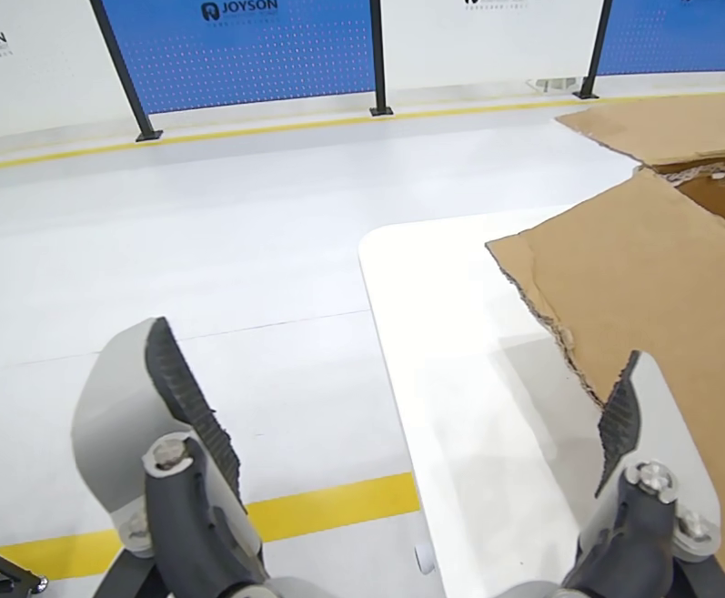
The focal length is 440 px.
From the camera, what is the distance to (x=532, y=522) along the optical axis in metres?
0.257

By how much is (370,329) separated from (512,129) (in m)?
1.821

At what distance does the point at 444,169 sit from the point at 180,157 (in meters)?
1.423

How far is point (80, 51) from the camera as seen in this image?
2.473 meters

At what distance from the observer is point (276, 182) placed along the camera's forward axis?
7.216ft

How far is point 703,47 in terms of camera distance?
2.778 m

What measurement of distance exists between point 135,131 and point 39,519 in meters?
2.393

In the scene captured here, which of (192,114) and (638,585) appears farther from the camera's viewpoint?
(192,114)

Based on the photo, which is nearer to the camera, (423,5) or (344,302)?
(344,302)

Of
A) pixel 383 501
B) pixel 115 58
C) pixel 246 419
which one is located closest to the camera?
pixel 383 501

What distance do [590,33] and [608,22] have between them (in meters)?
0.119

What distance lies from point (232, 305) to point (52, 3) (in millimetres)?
2044

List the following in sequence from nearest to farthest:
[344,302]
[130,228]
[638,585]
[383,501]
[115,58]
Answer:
1. [638,585]
2. [383,501]
3. [344,302]
4. [130,228]
5. [115,58]

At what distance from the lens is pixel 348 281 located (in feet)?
5.188

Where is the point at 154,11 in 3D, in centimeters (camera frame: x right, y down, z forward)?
(-108.2, -149.3, 241.1)

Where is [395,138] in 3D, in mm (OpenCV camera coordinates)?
(189, -908, 2541)

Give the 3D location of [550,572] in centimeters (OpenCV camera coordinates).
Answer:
(11.0, 16.1, 23.2)

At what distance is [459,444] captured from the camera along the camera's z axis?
0.999ft

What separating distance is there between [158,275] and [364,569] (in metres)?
1.289

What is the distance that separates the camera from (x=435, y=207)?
1.948 metres

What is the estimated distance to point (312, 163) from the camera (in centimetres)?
235.3

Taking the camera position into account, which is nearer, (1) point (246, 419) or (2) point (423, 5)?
(1) point (246, 419)

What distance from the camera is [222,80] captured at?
2663mm
